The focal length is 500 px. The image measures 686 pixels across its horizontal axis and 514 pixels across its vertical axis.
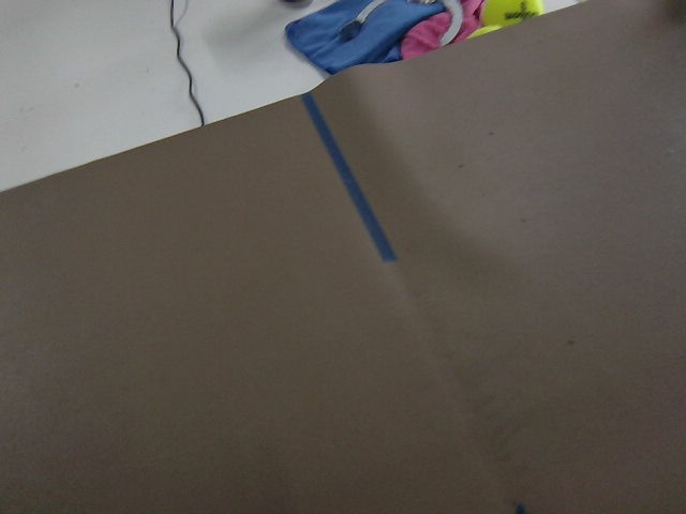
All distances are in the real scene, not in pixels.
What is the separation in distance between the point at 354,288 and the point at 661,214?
0.221 m

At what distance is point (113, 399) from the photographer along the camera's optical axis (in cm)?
31.8

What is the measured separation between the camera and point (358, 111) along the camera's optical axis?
43.0cm

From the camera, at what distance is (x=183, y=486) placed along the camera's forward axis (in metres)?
0.288

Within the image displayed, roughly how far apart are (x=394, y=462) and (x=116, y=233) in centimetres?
26.8

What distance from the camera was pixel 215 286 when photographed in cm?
35.4

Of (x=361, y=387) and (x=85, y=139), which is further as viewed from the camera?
(x=85, y=139)

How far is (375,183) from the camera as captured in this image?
387mm

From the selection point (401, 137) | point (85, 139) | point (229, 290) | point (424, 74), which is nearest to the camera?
point (229, 290)

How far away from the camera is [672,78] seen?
41.2cm

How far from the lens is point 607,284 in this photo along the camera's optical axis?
325mm

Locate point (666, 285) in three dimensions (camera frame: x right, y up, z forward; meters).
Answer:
(0.208, -0.016, 0.320)

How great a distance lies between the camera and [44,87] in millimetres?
659

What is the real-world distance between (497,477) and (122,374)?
0.786 feet

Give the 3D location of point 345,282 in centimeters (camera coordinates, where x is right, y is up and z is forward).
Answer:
(0.1, -1.5, 34.5)

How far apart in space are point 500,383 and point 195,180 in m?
0.278

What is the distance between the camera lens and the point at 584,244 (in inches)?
13.43

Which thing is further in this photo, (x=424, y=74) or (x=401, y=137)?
(x=424, y=74)

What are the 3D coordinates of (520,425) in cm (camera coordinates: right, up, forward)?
(10.2, -9.5, 28.6)

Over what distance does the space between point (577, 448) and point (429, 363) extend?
9.3 cm

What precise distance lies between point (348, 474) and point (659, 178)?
0.302m

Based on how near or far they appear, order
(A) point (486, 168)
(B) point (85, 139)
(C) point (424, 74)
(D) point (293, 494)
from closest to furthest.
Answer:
(D) point (293, 494), (A) point (486, 168), (C) point (424, 74), (B) point (85, 139)

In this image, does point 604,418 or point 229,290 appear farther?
point 229,290
